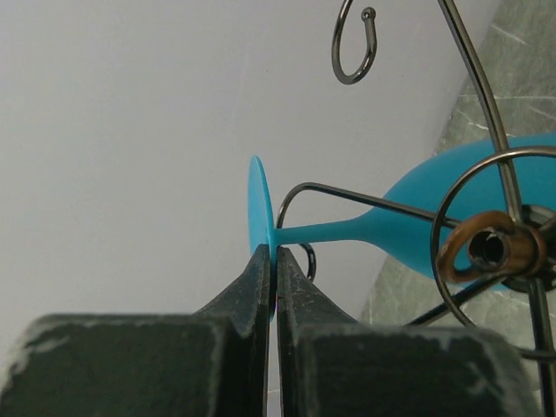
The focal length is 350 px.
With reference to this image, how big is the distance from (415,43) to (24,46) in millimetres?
427

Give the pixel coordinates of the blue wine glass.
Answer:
(405, 223)

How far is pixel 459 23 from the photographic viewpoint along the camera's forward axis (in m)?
0.111

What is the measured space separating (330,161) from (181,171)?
0.195 meters

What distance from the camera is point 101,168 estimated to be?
380 millimetres

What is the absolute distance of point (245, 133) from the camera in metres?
0.417

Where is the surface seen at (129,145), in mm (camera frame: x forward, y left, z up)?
(379, 162, 69)

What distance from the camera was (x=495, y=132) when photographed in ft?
0.349

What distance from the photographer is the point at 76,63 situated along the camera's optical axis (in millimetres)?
333

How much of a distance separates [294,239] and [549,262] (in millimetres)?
87

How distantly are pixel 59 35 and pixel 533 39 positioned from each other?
0.509 metres

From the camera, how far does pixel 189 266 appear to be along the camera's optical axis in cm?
46.9

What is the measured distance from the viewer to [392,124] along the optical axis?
48.0cm

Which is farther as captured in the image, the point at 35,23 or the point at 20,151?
the point at 20,151

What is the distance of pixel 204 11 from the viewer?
34.7cm

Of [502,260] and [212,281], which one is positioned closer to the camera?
[502,260]

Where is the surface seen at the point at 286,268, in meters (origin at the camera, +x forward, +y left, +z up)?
(0.116, -0.003, -0.020)

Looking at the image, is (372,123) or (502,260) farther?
(372,123)
